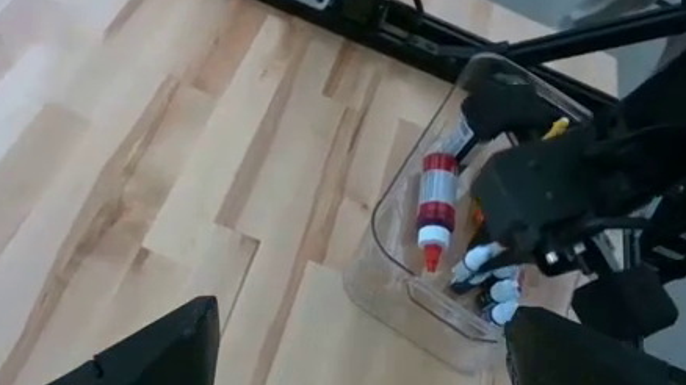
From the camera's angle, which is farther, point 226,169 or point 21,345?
point 226,169

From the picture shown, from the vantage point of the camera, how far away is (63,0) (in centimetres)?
50.0

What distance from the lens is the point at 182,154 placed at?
1.483 ft

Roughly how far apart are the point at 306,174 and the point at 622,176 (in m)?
0.267

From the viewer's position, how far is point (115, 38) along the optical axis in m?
0.495

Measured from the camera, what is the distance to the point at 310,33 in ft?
1.891

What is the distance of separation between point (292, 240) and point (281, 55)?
0.216m

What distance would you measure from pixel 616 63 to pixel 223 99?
0.533 metres

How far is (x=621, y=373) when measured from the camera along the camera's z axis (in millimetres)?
74

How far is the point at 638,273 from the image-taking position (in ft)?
1.006

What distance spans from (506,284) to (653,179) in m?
0.172

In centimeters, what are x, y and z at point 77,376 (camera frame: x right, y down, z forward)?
(-3.5, 2.4, 6.4)

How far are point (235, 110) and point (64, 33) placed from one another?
176 millimetres

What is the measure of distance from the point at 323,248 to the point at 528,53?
1.017ft

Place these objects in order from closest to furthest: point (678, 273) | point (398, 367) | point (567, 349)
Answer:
point (567, 349) → point (398, 367) → point (678, 273)

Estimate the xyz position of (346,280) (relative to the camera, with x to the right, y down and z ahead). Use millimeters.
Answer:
(3, 77, 434)

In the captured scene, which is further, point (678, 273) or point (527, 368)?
point (678, 273)

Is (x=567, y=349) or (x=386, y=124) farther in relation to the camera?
(x=386, y=124)

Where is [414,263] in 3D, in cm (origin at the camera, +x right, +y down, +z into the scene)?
(6.4, 6.6, 46.4)

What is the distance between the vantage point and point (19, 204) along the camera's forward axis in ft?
1.268

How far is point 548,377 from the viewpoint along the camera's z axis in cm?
9.0

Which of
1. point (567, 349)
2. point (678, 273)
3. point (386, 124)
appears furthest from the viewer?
point (678, 273)

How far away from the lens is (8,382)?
0.322m
